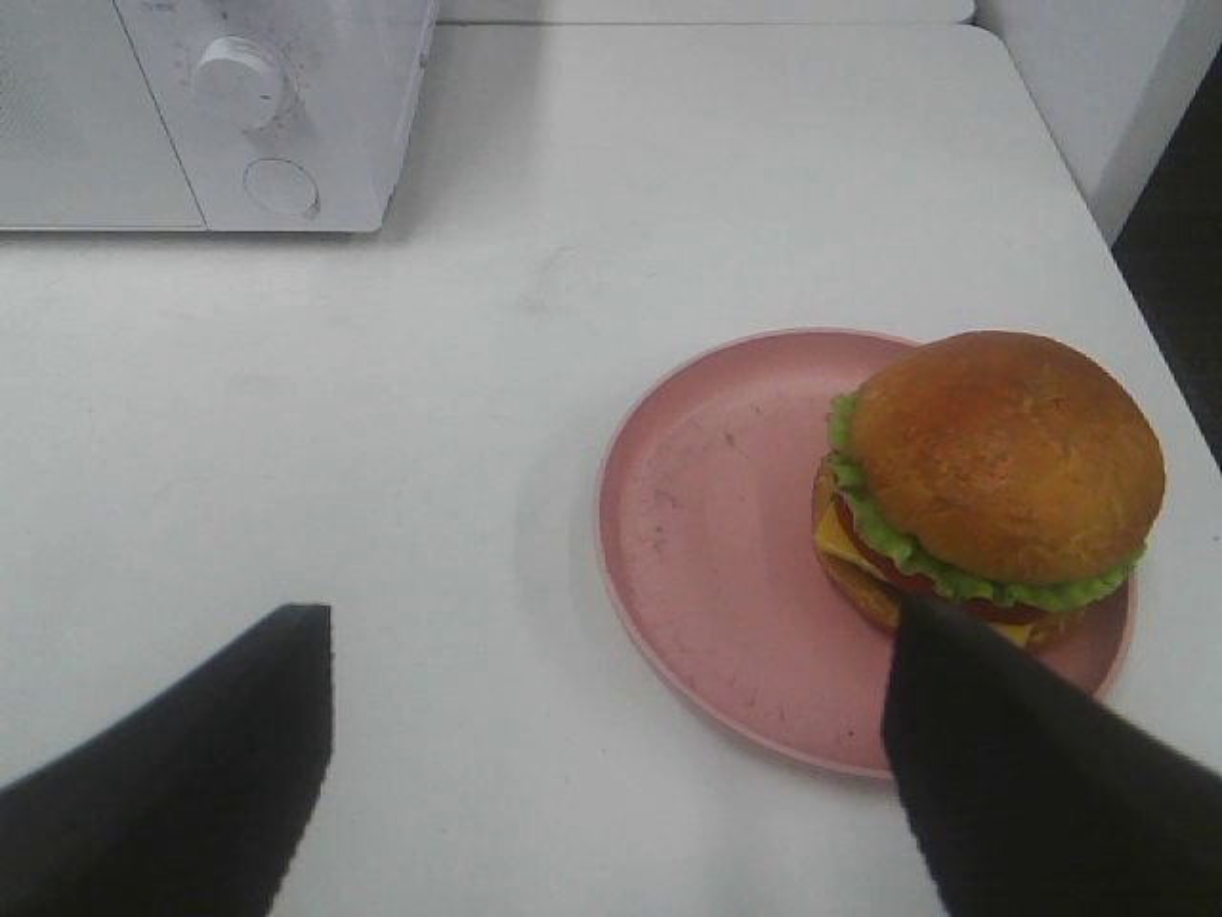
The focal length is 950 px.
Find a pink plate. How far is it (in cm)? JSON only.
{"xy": [722, 593], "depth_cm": 38.1}
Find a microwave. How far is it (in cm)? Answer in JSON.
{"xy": [243, 115], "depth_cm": 44.1}
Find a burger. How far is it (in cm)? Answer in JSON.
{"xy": [990, 478], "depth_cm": 30.6}
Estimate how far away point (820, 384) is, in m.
0.443
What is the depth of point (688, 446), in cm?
42.5
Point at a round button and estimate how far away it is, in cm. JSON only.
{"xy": [281, 186], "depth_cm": 49.1}
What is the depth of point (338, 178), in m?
0.489
